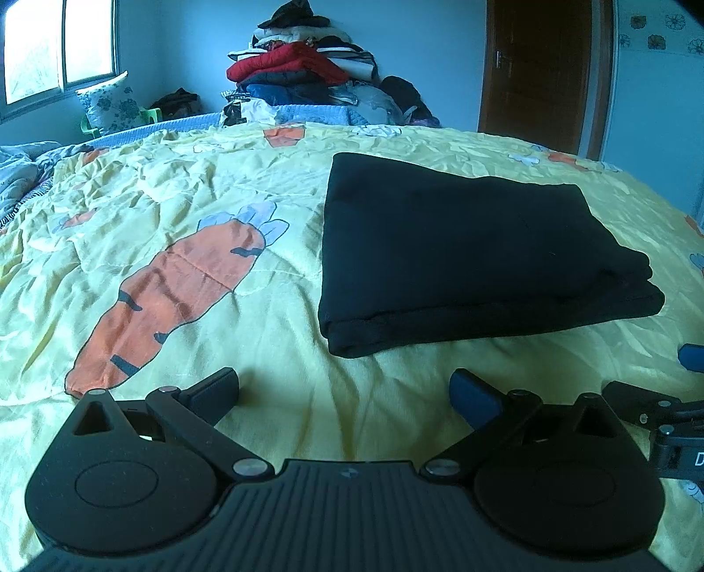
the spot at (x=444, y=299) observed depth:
0.16 m
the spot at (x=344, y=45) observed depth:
1.64 m
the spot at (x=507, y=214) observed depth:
0.24 m
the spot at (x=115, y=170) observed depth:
0.44 m
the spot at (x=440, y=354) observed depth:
0.16 m
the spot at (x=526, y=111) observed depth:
1.91 m
